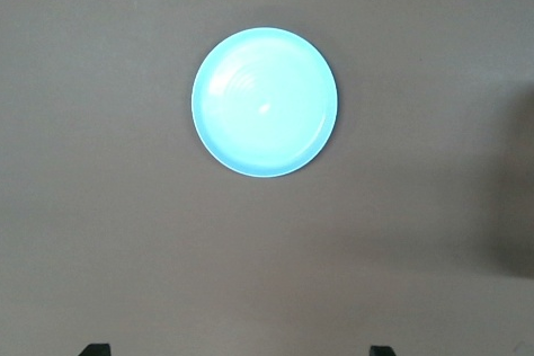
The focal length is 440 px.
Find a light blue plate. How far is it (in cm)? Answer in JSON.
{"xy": [265, 99], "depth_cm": 56.9}
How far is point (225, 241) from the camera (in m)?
0.614
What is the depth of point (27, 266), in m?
0.644
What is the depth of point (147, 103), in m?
0.585
